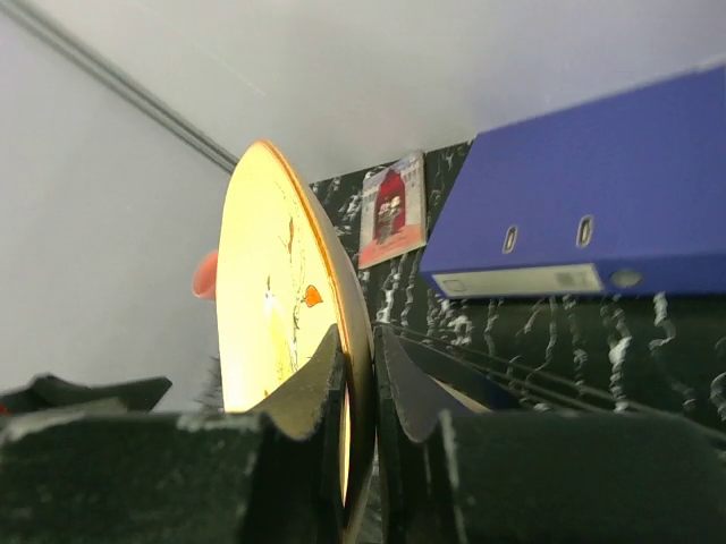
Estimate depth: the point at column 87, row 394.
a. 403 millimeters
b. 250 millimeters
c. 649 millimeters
a
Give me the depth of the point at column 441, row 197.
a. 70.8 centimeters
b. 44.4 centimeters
a
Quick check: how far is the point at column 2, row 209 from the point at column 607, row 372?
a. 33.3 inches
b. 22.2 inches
a
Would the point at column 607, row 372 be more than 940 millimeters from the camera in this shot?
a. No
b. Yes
a
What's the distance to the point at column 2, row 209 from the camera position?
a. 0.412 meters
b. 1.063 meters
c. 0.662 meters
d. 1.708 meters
c
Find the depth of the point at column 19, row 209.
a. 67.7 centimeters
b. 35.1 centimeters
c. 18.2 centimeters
a
